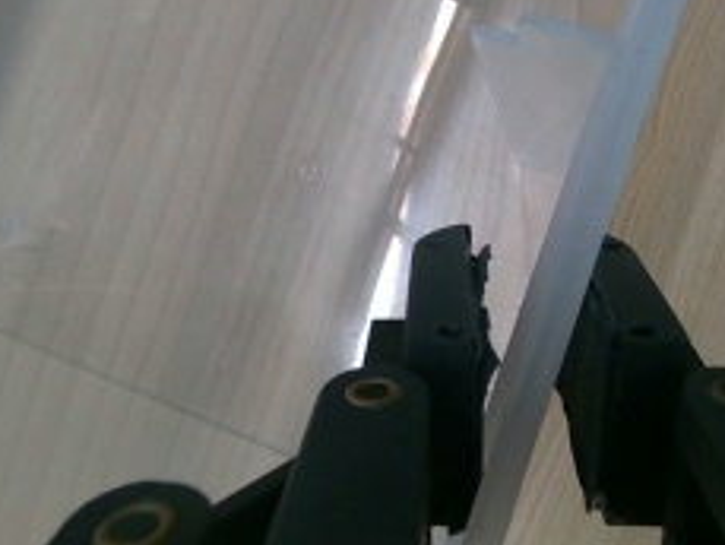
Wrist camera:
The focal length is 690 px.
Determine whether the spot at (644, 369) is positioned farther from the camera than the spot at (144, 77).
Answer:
Nope
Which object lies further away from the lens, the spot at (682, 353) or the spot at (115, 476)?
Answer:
spot at (115, 476)
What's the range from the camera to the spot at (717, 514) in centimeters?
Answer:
6.1
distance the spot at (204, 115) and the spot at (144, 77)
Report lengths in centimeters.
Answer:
2.2
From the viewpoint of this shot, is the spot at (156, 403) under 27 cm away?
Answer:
Yep
